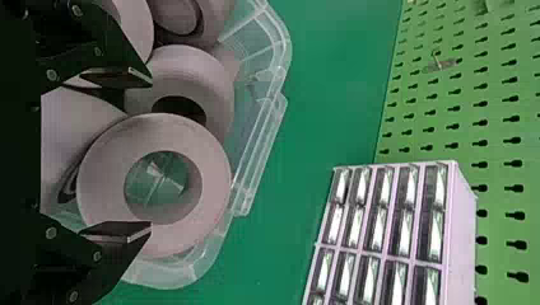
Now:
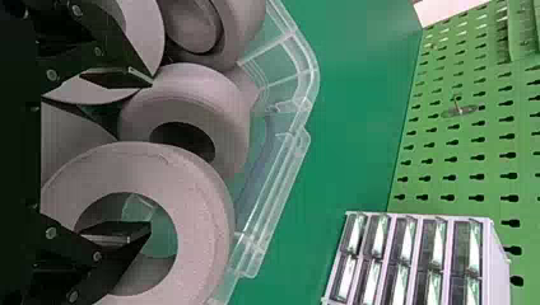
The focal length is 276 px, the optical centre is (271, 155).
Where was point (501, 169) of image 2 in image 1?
[473, 118]
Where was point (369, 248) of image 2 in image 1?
[354, 196]
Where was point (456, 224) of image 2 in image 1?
[427, 168]
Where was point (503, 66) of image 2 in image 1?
[480, 17]
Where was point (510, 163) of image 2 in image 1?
[481, 111]
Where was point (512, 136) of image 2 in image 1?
[485, 86]
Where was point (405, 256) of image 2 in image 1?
[384, 199]
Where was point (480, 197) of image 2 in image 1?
[455, 145]
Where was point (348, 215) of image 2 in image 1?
[335, 170]
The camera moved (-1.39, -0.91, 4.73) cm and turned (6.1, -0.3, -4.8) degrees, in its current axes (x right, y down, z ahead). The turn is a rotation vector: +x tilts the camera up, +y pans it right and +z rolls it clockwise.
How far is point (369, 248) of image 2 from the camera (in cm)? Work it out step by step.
Same point in image 1: (354, 196)
Lens distortion: small
With the camera's turn undone = (354, 196) rotated by (-6.1, 0.3, 4.8) degrees = (352, 234)
Parallax in x = 352 - 369 = -17 px
Pixels from centre = 352 - 271 = 81 px
Depth = (focal length * move right - pixels from centre * move ahead) / parallax = (276 * (-1.39) - 81 * 4.73) / (-17) = (-383.64 - 383.13) / (-17) = -766.77 / (-17) = 45.1 cm
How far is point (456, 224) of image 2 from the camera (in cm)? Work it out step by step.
Same point in image 1: (427, 168)
Lens distortion: small
With the camera's turn undone = (427, 168) rotated by (-6.1, 0.3, 4.8) degrees = (428, 211)
Parallax in x = 428 - 456 = -28 px
Pixels from centre = 428 - 271 = 157 px
Depth = (focal length * move right - pixels from centre * move ahead) / parallax = (276 * (-1.39) - 157 * 4.73) / (-28) = (-383.64 - 742.61) / (-28) = -1126.25 / (-28) = 40.2 cm
